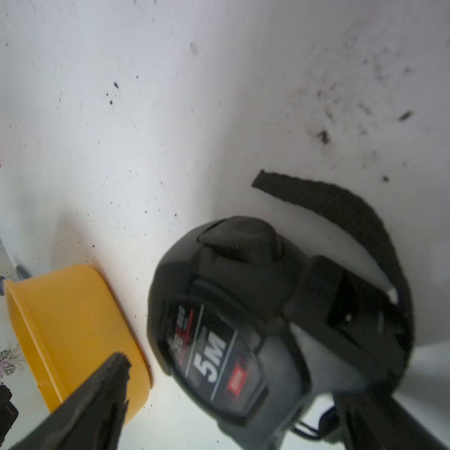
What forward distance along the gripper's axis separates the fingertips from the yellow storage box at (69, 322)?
Looks like 3.2 inches.
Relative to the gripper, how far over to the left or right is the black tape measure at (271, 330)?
Close to 0.4 inches right.
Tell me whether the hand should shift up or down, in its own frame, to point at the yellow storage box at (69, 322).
Shift down.
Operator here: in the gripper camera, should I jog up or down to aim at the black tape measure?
Move the hand up.
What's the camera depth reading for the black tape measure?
That's 2.5 inches.
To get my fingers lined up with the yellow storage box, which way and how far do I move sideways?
Should be 4.9 inches left.
